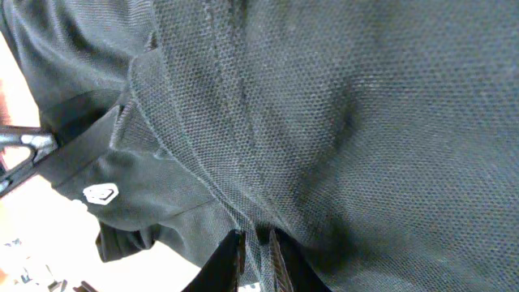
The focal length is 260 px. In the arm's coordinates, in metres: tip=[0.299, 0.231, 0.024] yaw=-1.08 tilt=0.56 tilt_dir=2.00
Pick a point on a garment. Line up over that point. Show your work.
Garment: pixel (309, 118)
Spot straight below the gripper: (257, 240)
Gap right in the picture ≈ 0.016 m
Gap up in the picture ≈ 0.049 m
Picture right, in the arm's axes = (cos(yaw), sin(yaw)) = (cos(-1.08), sin(-1.08)) = (0.471, -0.882)
Picture up, in the arm's axes = (-sin(yaw), cos(yaw)) = (0.882, 0.471)
Move = gap right * picture right + gap up * picture up = 0.016 * (0.471, -0.882) + 0.049 * (0.882, 0.471) = (0.051, 0.009) m
New position = tip + move = (0.299, 0.231) + (0.051, 0.009) = (0.350, 0.240) m
Length of the move = sqrt(0.051^2 + 0.009^2) = 0.052 m
Lined up to begin with (within 0.02 m)? 0.052 >= 0.02, so no
